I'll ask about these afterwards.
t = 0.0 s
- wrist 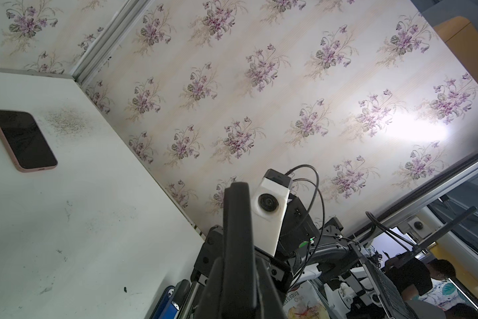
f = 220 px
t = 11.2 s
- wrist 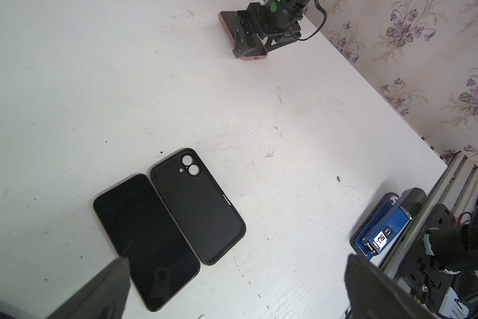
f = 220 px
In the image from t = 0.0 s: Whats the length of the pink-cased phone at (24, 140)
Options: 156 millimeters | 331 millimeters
156 millimeters

